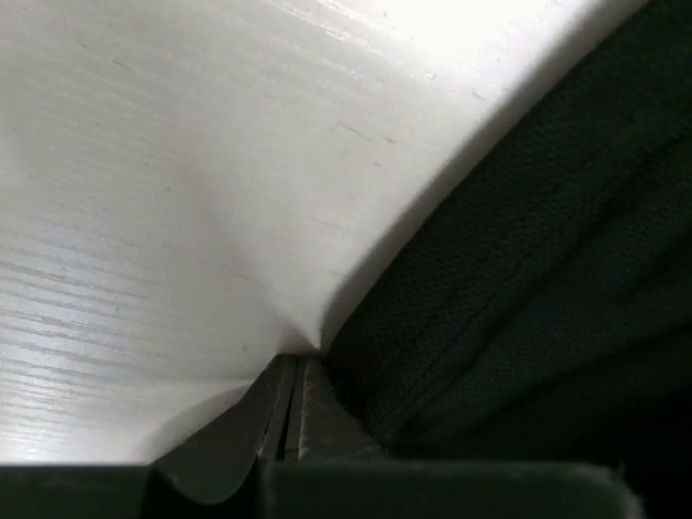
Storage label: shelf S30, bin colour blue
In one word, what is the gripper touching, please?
Fabric
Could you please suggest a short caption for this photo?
Gripper beside dark fabric
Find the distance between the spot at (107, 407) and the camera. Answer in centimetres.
14.4 centimeters
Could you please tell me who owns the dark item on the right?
Can't tell from the photo
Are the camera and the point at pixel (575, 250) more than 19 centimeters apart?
no
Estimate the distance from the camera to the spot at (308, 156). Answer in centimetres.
9.7 centimeters
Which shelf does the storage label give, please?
The label gives shelf S30.
